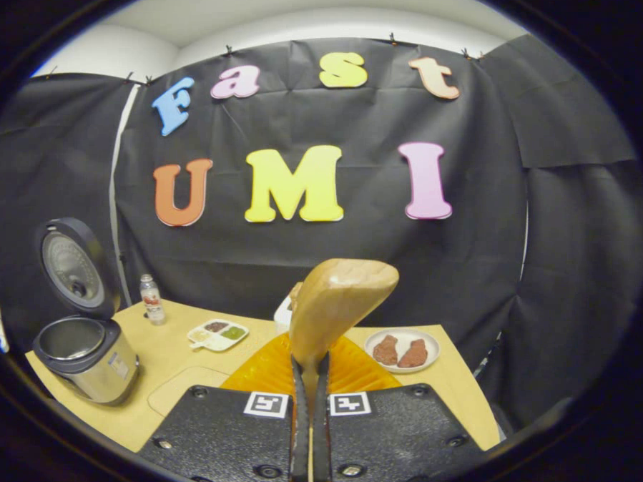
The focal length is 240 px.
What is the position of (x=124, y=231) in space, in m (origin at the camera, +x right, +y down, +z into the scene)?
(-0.974, -0.054, 0.834)

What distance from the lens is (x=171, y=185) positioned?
0.824 metres

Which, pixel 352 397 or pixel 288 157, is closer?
pixel 352 397

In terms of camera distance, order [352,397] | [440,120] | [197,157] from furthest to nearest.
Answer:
[197,157] > [440,120] > [352,397]

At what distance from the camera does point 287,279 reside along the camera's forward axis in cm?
81.6

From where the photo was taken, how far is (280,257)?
81.6cm

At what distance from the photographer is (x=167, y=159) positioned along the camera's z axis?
2.675 feet

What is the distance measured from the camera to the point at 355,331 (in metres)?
0.679

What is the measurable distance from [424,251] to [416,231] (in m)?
0.085

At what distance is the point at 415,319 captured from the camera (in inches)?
30.60

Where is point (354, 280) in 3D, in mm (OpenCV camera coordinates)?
(13, 17, 87)

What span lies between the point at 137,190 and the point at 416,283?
130.3 centimetres

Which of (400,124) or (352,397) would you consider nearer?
(352,397)

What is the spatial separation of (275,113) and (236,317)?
2.971 ft

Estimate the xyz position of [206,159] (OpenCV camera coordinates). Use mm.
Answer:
(-471, -387, 811)

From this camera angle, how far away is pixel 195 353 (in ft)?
1.606

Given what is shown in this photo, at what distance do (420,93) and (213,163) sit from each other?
0.931m

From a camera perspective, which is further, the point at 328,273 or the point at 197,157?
the point at 197,157

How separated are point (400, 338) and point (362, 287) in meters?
0.622

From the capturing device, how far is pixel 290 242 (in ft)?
2.656

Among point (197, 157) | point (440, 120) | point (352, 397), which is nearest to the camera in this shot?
point (352, 397)

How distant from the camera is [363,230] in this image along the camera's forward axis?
776mm

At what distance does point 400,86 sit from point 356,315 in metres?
1.043
